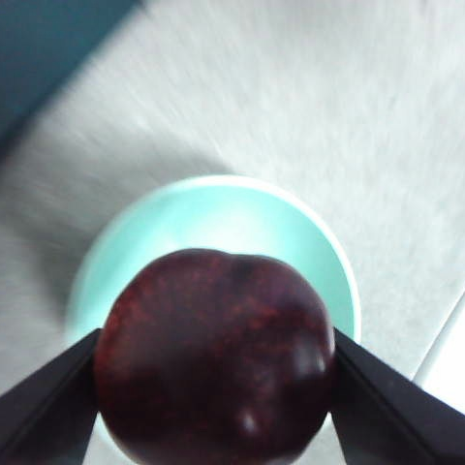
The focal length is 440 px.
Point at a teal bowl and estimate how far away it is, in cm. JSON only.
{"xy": [218, 209], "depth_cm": 22.2}
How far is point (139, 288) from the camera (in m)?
0.104
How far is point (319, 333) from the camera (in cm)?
9.9
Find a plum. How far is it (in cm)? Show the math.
Location: (216, 356)
Opposite edges: (94, 356), (333, 356)
Apparent size = 333 - 94 = 239 px
True size ≈ 5.4 cm
Depth = focal length * true size / apparent size = 440 * 5.4 / 239 = 9.9 cm
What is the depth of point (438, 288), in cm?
26.8
